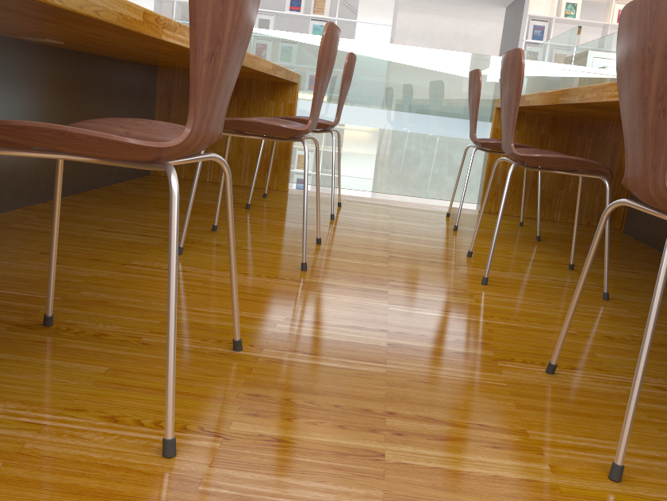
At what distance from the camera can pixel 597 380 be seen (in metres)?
1.37

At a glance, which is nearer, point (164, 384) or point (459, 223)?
point (164, 384)

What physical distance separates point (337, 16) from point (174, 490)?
9.09 meters

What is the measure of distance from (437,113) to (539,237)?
104 centimetres

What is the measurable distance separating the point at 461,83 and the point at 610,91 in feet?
6.61

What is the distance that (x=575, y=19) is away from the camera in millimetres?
8951

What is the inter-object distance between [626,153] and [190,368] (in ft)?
2.71

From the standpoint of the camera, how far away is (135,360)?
122cm

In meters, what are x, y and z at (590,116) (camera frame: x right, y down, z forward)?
(1.17, -0.61, 3.15)

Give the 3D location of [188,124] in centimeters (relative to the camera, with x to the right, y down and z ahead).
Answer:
(-20, -17, 95)

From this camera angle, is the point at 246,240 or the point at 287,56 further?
the point at 287,56

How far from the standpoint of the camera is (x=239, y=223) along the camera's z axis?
2614 millimetres

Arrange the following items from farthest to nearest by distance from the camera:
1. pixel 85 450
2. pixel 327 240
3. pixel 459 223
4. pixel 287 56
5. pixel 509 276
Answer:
pixel 287 56 → pixel 459 223 → pixel 327 240 → pixel 509 276 → pixel 85 450

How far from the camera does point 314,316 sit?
158 centimetres

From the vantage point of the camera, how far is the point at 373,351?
1.40m

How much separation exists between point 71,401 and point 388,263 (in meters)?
1.31

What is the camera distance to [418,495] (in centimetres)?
89

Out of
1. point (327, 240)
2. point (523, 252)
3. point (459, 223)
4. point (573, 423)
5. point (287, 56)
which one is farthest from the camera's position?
point (287, 56)

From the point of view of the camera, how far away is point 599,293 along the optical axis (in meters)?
2.13

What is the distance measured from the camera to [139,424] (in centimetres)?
100

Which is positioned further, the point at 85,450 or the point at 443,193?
the point at 443,193

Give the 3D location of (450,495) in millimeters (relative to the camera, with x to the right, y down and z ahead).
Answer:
(148, 310, 894)

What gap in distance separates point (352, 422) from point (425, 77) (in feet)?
9.51
